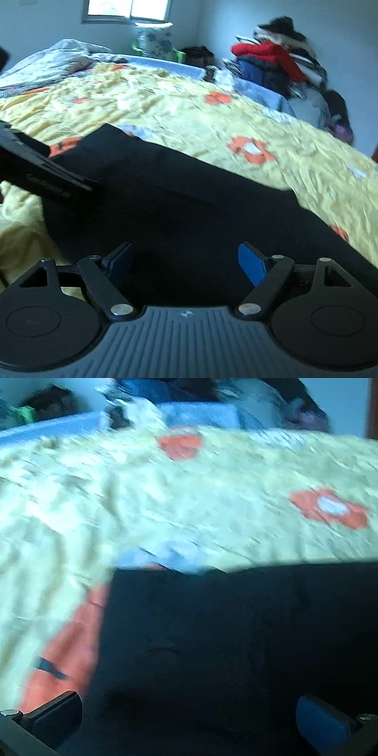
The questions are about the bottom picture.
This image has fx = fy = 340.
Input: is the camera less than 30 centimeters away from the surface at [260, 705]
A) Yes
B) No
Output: A)
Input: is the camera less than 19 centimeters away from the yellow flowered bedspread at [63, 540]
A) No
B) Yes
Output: A)
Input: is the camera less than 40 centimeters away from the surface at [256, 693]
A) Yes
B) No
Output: A)
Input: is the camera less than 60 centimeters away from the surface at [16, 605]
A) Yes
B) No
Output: A)
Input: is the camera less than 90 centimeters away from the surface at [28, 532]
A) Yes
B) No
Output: A)
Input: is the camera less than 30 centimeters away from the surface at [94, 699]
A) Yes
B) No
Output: A)
